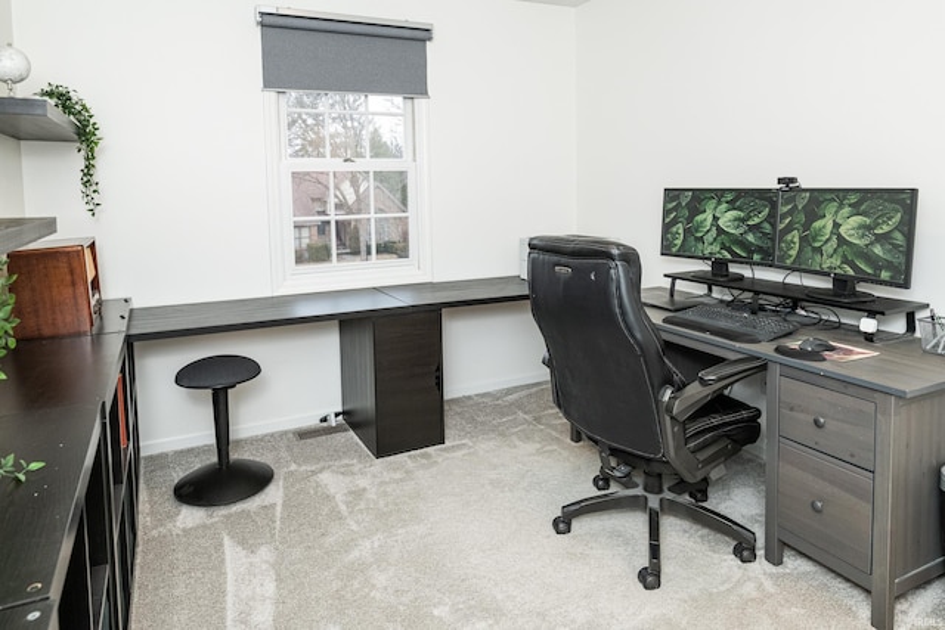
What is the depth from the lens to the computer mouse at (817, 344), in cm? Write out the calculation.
Edge pixels: (798, 343), (836, 347)
True span across the view: about 12.3 cm
Span in pixels = sqrt((836 - 798)^2 + (347 - 343)^2) = 38 px
Focal length: about 700 px
Distance = focal length * true span / span in pixels = 700 * 12.3 / 38 = 226.6 cm
